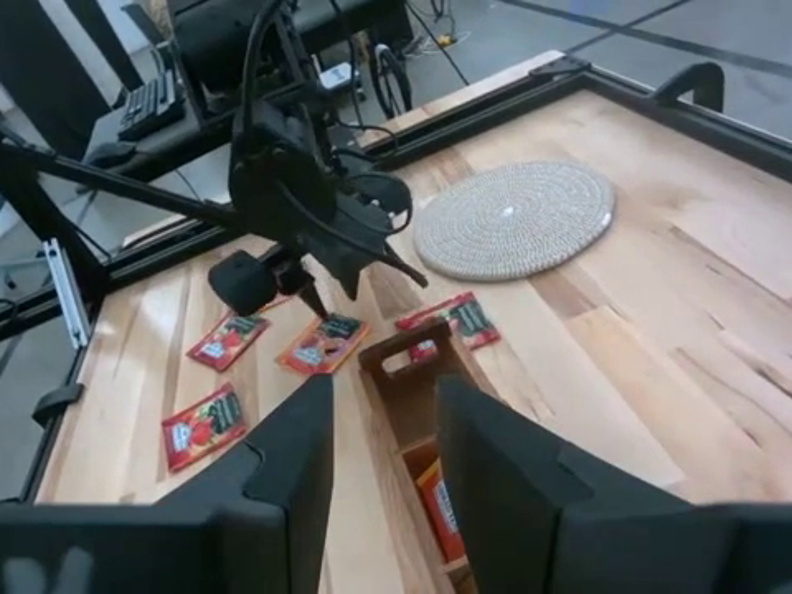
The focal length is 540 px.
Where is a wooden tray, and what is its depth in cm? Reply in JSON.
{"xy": [401, 367], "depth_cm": 41.9}
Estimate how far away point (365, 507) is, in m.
0.364
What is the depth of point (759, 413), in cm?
31.5
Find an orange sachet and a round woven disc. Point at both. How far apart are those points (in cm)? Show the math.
Orange sachet: pixel (324, 344), depth ≈ 50.5 cm
Round woven disc: pixel (515, 215), depth ≈ 53.6 cm
Offset in the image plane ≈ 22.8 cm
Depth offset = 53.6 - 50.5 = 3.1 cm
Distance = sqrt(offset in the image plane^2 + depth offset^2) = sqrt(22.8^2 + 3.1^2) = 23.0 cm
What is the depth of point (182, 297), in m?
0.678
